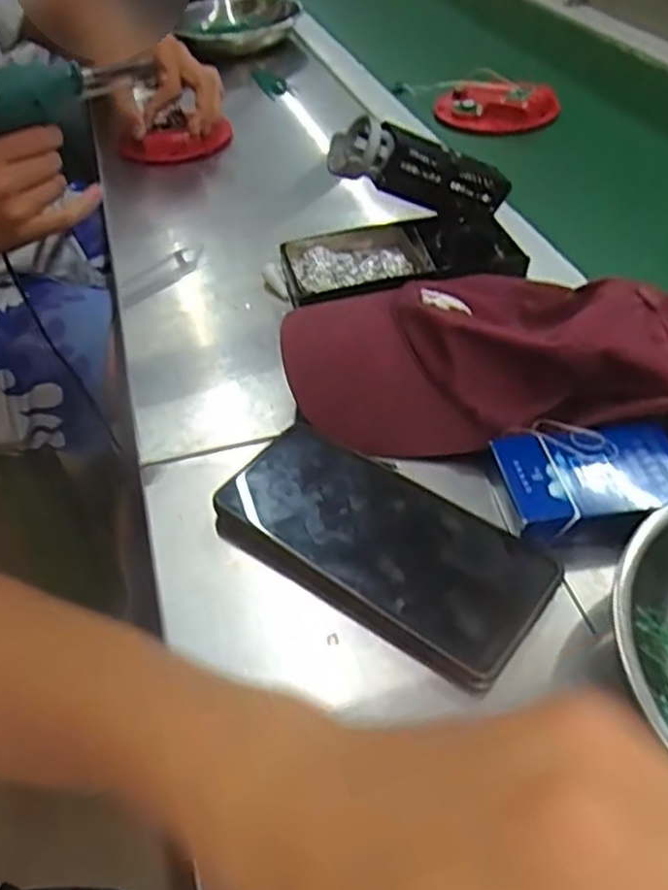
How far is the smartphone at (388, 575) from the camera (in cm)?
34.8
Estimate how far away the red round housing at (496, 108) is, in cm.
73.6
